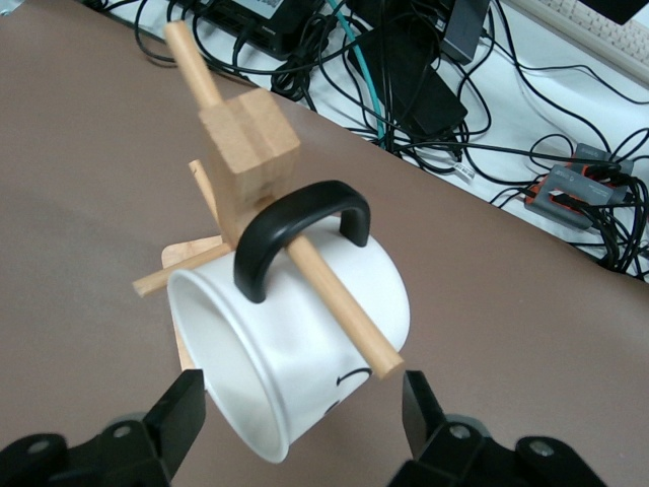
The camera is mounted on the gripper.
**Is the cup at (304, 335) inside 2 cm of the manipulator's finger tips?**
No

